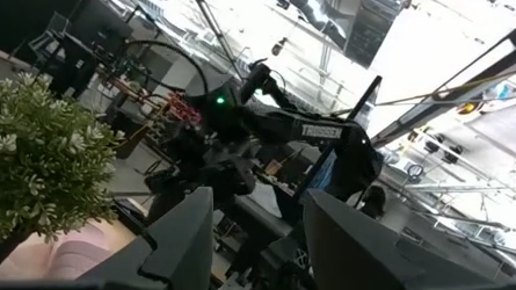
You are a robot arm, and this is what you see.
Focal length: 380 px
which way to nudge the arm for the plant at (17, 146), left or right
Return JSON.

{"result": "left"}

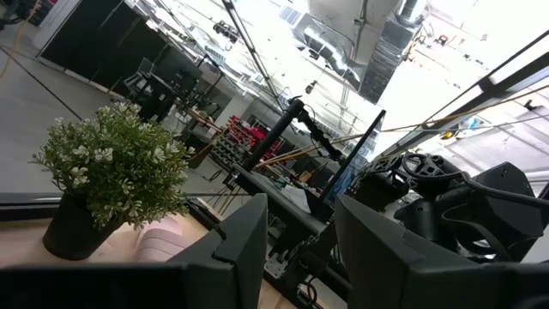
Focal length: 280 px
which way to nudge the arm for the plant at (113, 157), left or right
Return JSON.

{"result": "left"}

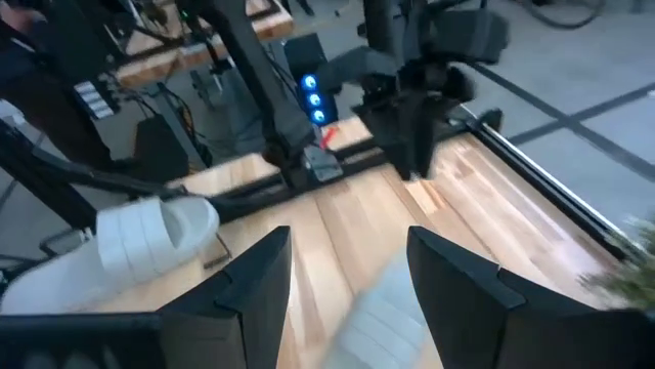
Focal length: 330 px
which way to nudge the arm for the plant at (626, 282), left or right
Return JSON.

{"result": "right"}

